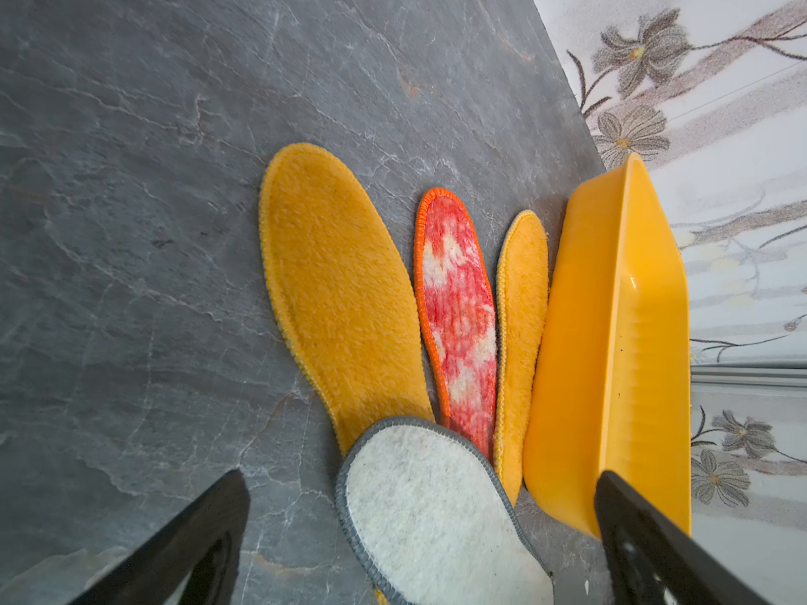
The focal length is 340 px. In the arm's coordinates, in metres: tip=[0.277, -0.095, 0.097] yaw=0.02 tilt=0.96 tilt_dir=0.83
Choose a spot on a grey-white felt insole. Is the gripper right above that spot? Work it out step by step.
Grey-white felt insole: pixel (430, 523)
Spot straight below the gripper: (295, 440)
Gap right in the image ≈ 0.066 m
Gap up in the image ≈ -0.046 m
Image right, in the arm's axes = (cos(yaw), sin(yaw)) = (cos(0.02), sin(0.02)) = (1.000, 0.020)
Image up, in the arm's axes = (-sin(yaw), cos(yaw)) = (-0.020, 1.000)
Move = gap right * image right + gap up * image up = 0.066 * (1.000, 0.020) + (-0.046) * (-0.020, 1.000) = (0.067, -0.045) m
Target = tip + move = (0.277, -0.095) + (0.067, -0.045) = (0.344, -0.140) m
Length of the move = sqrt(0.067^2 + (-0.045)^2) = 0.081 m
Lined up (within 0.02 m)? 0.081 >= 0.02, so no
